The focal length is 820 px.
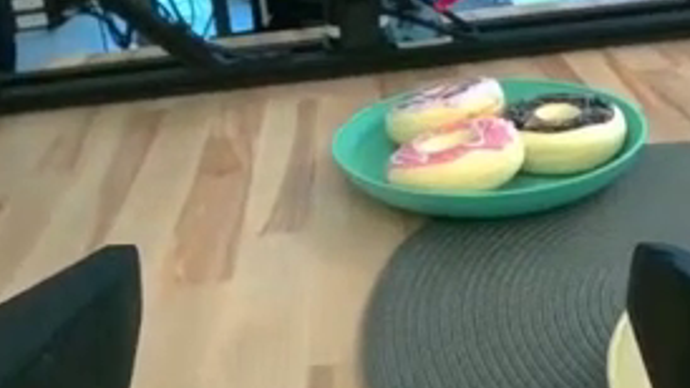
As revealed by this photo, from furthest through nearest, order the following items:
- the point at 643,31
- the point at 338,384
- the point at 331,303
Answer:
the point at 643,31, the point at 331,303, the point at 338,384

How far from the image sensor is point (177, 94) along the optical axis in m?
0.75

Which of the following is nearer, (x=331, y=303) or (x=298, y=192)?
(x=331, y=303)

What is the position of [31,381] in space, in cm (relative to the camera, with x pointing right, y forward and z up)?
(-2.8, 7.5, -1.7)

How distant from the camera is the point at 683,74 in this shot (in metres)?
0.66

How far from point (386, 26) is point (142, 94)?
0.23m

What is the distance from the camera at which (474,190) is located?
0.46 meters

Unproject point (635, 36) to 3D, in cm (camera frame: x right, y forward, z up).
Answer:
(26.3, 74.3, 14.3)

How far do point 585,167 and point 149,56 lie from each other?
1.535 ft

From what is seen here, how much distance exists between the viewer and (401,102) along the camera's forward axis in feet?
1.86

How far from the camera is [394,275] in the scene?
439mm

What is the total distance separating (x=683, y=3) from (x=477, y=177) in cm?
44.6

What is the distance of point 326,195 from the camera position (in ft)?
1.76

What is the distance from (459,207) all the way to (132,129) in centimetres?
33.4

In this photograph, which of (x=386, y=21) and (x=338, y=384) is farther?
(x=386, y=21)

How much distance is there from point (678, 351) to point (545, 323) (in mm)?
299

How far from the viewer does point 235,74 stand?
2.451 ft

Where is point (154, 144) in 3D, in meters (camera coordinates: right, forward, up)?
(-0.151, 0.649, 0.040)

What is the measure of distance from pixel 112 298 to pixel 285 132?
0.55 metres

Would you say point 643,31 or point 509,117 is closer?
point 509,117

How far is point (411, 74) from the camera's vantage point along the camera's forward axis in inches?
28.92

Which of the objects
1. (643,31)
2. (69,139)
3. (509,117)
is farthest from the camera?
(643,31)

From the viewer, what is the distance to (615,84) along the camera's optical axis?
2.144 ft
